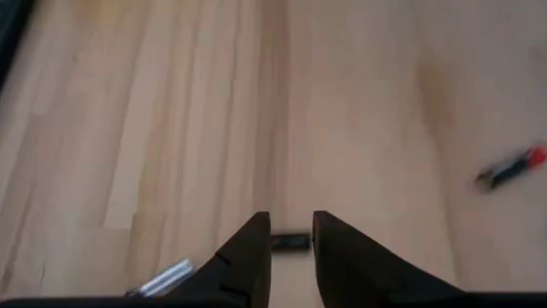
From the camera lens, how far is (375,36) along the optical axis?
309mm

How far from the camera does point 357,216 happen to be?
0.773ft

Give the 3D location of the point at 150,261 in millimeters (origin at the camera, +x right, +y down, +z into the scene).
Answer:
(-87, 76, 230)

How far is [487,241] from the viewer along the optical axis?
223 millimetres

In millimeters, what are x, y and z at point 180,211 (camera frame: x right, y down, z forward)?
(-69, 43, 245)

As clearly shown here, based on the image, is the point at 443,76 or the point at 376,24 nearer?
the point at 443,76

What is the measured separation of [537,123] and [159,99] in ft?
1.001

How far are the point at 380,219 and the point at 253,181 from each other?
95 mm

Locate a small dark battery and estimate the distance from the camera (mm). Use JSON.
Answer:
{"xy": [290, 242], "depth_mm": 222}

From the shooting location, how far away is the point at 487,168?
246 millimetres

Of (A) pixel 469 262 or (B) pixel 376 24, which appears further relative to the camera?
(B) pixel 376 24

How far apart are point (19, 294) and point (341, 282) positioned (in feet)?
0.831

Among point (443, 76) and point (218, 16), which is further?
point (218, 16)

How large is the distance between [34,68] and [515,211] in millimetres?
425

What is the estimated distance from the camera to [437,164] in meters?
0.250

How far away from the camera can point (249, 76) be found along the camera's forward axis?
296 mm

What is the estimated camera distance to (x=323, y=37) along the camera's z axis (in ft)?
1.021

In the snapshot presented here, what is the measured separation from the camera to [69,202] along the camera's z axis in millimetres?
253
